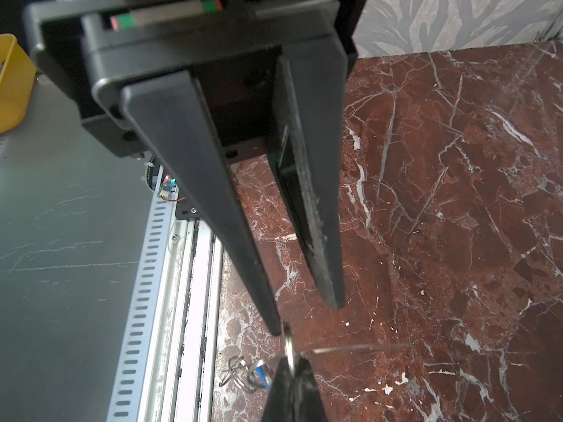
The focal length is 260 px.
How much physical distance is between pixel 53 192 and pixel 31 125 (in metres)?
0.20

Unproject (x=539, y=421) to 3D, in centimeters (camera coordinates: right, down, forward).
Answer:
(29.7, 22.6, 28.4)

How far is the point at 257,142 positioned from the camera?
125 mm

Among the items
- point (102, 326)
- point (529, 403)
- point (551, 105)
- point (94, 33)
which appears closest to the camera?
point (94, 33)

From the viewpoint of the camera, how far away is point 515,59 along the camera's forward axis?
1.776 feet

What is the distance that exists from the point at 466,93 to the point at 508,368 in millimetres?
454

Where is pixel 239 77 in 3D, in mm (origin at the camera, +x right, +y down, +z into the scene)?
(-13, -39, 84)

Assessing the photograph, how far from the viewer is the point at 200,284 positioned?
0.39 m

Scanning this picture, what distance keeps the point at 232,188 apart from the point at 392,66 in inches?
24.28

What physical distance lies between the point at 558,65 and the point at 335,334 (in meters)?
0.68

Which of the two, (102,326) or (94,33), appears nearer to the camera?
(94,33)

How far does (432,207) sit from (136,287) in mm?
473

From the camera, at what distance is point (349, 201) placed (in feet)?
1.42

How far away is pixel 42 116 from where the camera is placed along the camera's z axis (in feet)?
1.93

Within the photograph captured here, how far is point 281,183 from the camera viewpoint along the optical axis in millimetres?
126

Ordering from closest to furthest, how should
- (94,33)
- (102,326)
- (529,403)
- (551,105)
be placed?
(94,33)
(529,403)
(102,326)
(551,105)

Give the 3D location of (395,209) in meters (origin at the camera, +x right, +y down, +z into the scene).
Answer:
(0.185, -0.001, 0.417)

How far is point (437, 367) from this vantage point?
12.48 inches

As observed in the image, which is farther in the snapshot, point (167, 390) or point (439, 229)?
point (439, 229)

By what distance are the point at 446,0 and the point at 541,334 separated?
1.989 feet

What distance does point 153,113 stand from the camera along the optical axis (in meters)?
0.07

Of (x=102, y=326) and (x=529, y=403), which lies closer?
(x=529, y=403)

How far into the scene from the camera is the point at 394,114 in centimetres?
50.5
